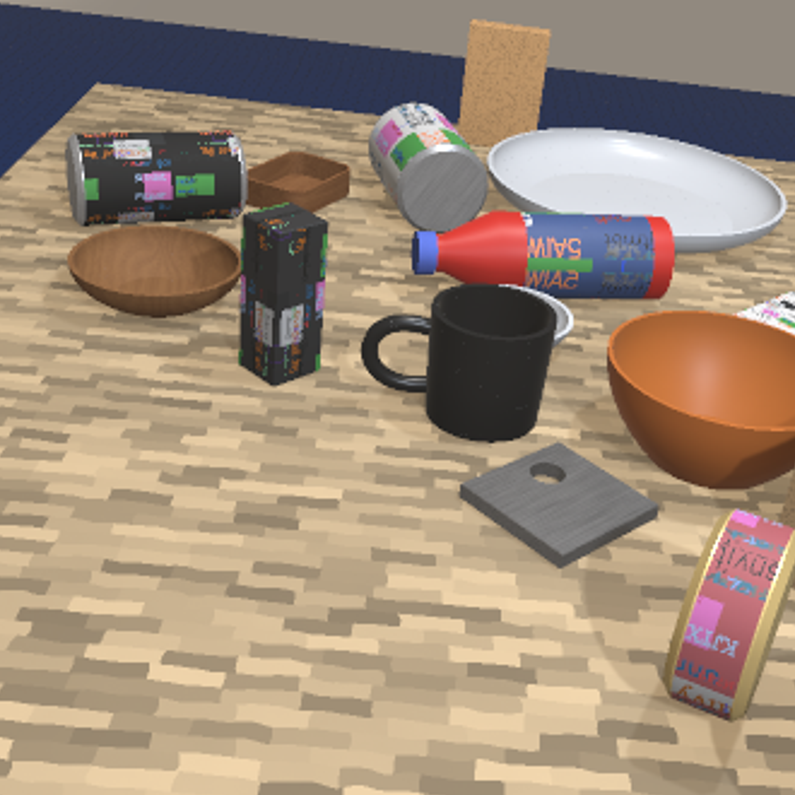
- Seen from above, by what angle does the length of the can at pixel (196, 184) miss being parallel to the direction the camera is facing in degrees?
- 67 deg
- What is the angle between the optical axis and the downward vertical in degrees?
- 60 deg
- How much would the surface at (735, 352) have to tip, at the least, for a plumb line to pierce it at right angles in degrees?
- 68 deg
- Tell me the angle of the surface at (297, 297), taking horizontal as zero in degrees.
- 90 deg
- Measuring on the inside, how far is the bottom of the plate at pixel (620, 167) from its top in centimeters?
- 3.0 centimetres
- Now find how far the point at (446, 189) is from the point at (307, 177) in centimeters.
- 15.4 centimetres
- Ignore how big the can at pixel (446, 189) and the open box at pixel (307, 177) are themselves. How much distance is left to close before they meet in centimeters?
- 1.9 centimetres
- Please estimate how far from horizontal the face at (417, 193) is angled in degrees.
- 90 deg
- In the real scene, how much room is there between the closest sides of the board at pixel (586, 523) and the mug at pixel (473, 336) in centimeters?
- 2.3 centimetres
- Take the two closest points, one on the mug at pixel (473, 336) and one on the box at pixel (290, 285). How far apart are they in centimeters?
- 4.2 centimetres
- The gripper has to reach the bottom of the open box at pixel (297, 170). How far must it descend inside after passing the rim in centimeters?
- 1.9 centimetres
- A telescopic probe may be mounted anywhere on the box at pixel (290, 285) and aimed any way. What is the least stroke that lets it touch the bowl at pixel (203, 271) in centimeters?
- 4.7 centimetres
